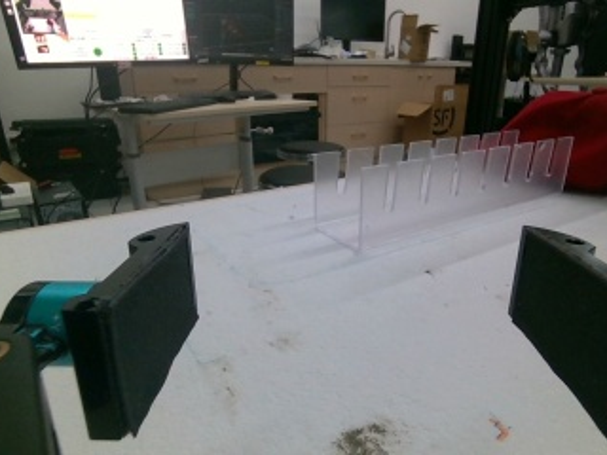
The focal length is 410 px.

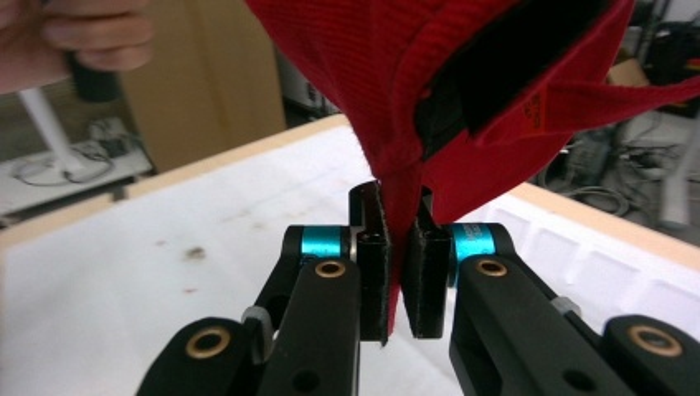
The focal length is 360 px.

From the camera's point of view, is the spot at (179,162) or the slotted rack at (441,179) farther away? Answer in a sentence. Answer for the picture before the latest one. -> That's the spot at (179,162).
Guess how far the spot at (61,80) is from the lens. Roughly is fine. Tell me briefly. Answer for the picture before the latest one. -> Estimated at 9 feet.
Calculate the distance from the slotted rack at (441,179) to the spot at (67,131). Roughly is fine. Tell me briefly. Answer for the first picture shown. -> Close to 8 feet.
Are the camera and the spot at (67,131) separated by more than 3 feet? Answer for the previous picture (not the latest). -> yes
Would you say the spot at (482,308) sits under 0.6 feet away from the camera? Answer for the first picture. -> no
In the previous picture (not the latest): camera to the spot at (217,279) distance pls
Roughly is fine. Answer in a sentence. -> Its depth is about 1 foot.
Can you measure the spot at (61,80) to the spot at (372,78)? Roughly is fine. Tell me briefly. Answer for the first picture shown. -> Approximately 7 feet.
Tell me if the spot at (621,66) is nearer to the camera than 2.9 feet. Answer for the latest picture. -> no
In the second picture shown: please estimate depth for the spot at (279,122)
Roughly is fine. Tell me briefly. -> Estimated at 7 feet.
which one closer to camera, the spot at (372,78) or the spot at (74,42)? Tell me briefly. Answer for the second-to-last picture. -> The spot at (74,42).
